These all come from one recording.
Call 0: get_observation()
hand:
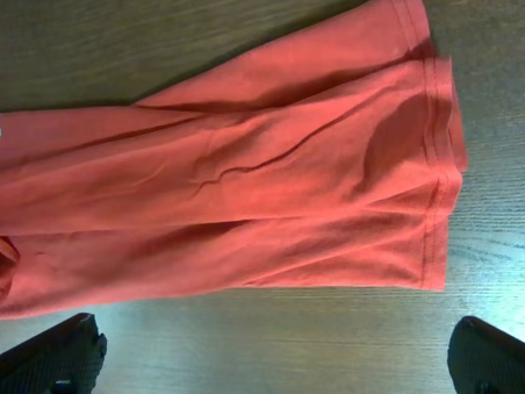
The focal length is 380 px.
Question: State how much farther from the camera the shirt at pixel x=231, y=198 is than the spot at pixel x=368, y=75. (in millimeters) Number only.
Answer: 40

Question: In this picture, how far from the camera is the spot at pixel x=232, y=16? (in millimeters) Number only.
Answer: 255

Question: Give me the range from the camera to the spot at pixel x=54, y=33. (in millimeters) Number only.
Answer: 297

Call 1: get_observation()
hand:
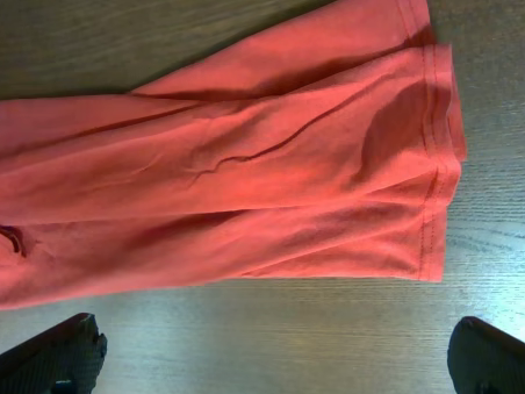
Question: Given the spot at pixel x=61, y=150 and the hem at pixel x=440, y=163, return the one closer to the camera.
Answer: hem at pixel x=440, y=163

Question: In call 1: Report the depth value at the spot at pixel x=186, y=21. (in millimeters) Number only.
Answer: 261

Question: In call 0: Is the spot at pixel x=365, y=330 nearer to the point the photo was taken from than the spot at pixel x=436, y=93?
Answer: Nope

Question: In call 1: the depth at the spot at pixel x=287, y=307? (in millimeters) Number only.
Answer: 320

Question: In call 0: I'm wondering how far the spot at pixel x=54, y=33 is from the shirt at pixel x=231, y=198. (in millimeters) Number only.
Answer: 192

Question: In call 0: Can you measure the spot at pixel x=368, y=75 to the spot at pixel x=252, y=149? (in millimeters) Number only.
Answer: 86

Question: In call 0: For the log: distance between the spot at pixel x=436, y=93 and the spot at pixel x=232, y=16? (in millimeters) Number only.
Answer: 142

